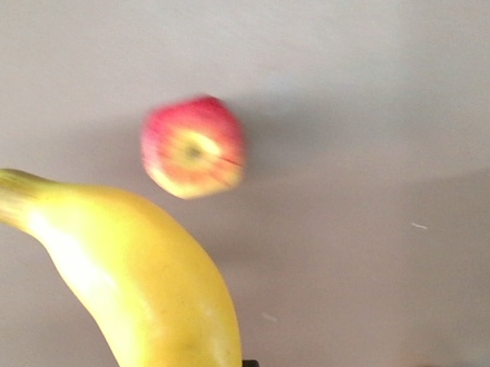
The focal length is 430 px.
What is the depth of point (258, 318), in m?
0.38
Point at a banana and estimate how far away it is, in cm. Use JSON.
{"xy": [152, 289], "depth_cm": 11.5}
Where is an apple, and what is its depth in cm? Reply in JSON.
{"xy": [192, 137], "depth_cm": 26.8}
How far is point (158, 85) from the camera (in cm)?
31.2
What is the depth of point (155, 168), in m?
0.27
